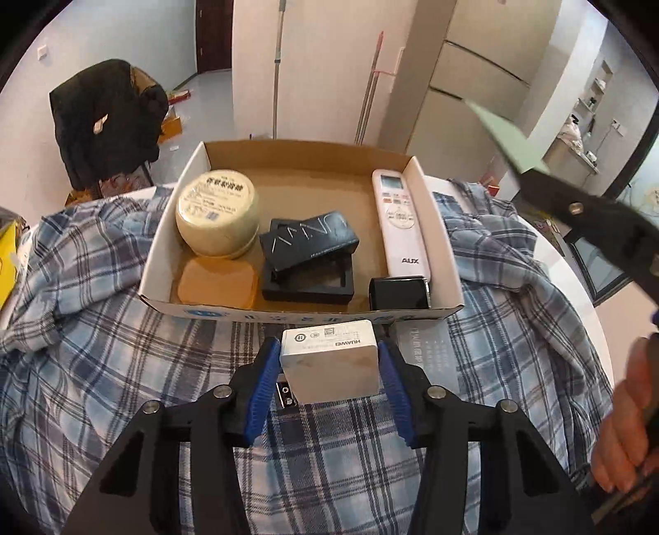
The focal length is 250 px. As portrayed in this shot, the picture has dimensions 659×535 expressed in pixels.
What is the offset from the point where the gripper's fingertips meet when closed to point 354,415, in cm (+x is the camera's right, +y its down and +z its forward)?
(1.9, 6.4, 3.2)

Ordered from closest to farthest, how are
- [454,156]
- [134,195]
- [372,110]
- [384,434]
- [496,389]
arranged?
[384,434], [496,389], [134,195], [454,156], [372,110]

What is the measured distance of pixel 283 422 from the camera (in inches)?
6.02

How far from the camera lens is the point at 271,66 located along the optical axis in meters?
0.992

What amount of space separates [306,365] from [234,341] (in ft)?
0.277

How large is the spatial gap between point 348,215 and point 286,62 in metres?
1.355

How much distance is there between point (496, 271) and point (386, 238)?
0.131 meters

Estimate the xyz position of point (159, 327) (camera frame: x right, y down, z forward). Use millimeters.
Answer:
(-138, 40, 170)

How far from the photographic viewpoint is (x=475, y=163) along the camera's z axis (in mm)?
1129

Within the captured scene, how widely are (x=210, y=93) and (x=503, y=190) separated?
3041 mm

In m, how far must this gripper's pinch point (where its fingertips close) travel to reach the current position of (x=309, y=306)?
0.068

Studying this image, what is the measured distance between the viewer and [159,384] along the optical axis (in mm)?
147

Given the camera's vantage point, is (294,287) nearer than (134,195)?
Yes

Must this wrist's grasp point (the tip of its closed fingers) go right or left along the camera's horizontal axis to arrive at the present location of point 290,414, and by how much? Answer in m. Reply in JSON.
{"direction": "left", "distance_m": 0.026}

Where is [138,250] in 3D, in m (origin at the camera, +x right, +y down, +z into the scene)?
(-0.180, -0.026, 0.188)

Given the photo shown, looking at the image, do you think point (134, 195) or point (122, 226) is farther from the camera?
point (134, 195)

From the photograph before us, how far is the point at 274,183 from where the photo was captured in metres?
0.255

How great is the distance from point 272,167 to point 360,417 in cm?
26.1

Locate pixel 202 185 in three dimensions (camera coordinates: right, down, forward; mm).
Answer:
(-105, -76, 180)

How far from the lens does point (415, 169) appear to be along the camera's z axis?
9.78 inches

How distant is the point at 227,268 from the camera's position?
182mm

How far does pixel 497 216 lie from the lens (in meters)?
0.269

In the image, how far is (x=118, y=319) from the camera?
16.5 cm

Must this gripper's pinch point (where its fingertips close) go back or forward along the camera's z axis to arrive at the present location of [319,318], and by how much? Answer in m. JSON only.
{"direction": "forward", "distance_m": 0.038}

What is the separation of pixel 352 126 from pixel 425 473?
167.6 centimetres

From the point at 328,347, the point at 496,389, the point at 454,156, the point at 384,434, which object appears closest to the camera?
the point at 328,347

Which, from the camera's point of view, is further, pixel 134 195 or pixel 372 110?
pixel 372 110
